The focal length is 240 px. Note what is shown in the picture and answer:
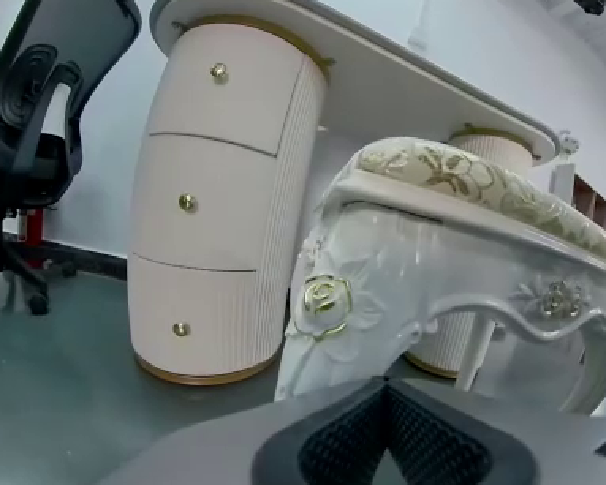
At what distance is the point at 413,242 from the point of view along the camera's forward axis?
0.326 feet

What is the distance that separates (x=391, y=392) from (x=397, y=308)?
3.8cm

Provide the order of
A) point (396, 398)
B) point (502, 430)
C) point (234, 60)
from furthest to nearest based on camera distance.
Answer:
point (234, 60) → point (396, 398) → point (502, 430)

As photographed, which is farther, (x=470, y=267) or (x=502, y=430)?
(x=470, y=267)

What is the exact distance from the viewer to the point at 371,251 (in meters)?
0.101

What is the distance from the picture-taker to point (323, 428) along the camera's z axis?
6.4 cm

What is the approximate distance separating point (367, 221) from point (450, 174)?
0.150 feet

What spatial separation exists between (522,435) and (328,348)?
0.083m

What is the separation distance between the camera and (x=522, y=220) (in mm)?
96

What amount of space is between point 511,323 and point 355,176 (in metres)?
0.131

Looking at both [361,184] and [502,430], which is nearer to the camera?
[502,430]

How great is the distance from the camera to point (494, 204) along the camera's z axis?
9.6 centimetres

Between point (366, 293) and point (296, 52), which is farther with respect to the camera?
point (296, 52)

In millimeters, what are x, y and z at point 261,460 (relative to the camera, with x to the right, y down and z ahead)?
(-15, 57, 52)

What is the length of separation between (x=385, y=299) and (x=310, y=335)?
37 millimetres

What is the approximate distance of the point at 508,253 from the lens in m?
0.099

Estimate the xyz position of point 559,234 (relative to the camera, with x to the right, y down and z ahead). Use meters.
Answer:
(0.157, -0.009, 0.094)

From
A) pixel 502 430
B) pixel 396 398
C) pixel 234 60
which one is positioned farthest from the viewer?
pixel 234 60

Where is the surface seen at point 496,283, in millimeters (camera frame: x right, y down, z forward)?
(106, 22, 102)

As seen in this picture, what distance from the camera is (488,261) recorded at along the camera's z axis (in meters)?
0.100

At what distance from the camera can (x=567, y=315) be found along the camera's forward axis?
0.324 ft

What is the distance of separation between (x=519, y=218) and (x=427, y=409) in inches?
4.43

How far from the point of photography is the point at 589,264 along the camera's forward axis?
0.297 ft
